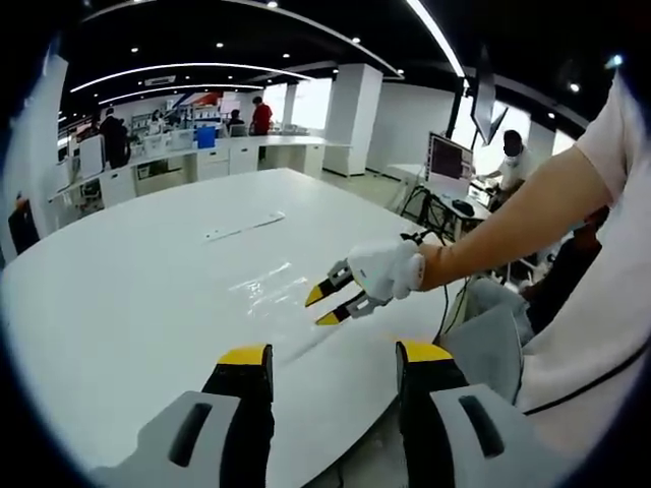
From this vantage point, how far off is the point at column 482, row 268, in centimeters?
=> 25
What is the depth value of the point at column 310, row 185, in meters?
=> 1.07
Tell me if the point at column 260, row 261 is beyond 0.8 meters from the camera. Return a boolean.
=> false
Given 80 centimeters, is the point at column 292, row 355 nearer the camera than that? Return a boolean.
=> true
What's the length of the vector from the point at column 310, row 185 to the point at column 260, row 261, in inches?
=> 26
